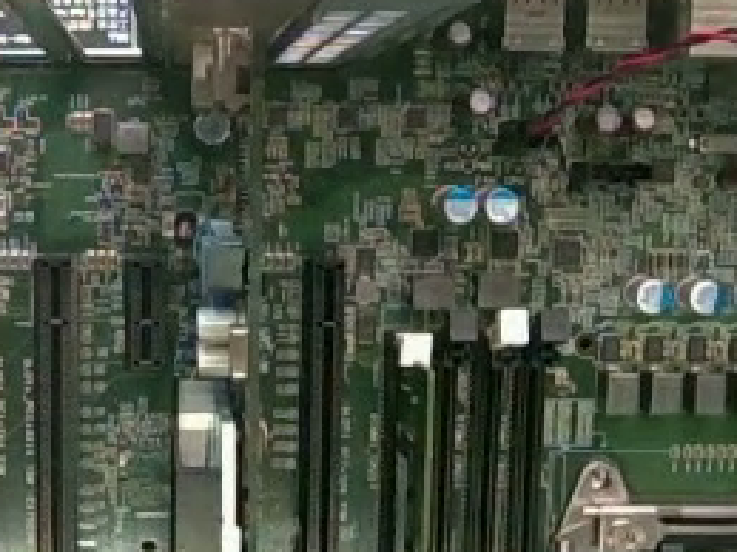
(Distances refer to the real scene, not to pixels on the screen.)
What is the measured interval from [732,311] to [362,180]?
0.093m

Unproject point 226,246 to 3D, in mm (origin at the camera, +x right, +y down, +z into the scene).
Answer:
(-25, -5, 197)

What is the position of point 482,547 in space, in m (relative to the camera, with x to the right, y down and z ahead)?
(0.026, 0.065, 0.273)

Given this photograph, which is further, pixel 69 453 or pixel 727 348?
pixel 727 348

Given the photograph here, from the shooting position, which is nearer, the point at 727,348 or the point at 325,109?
the point at 325,109

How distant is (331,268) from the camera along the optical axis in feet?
0.836

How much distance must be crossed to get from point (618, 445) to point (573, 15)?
10.1cm

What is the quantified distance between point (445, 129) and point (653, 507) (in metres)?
0.102

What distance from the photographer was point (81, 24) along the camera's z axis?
0.191m

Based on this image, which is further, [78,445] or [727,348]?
[727,348]

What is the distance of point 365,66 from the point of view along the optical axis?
260 mm

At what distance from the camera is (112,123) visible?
24.9 cm

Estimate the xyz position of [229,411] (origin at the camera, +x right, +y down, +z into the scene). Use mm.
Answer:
(-25, 24, 198)

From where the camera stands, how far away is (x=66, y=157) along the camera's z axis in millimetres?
250

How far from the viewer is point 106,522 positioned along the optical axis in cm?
25.8

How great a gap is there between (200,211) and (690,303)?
11.4 centimetres

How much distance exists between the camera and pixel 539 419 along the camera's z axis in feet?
0.886

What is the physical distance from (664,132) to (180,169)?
0.112 m

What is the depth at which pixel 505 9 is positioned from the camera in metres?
0.249

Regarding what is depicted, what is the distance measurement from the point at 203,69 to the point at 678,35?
0.357 ft

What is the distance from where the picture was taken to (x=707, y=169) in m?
0.276
